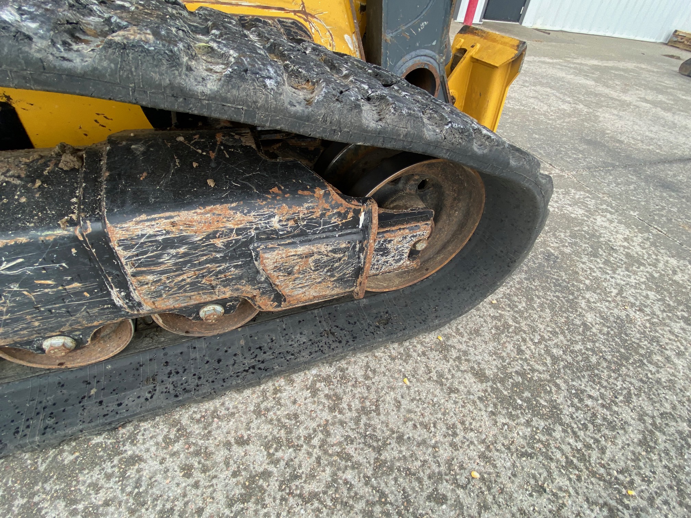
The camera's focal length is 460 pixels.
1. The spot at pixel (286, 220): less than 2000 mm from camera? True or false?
true
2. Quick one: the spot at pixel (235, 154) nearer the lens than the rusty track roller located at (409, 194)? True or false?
true
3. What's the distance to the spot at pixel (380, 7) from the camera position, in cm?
111.7 cm
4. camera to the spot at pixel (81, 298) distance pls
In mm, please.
861 mm
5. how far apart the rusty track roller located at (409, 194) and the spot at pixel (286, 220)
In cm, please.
41.5 cm
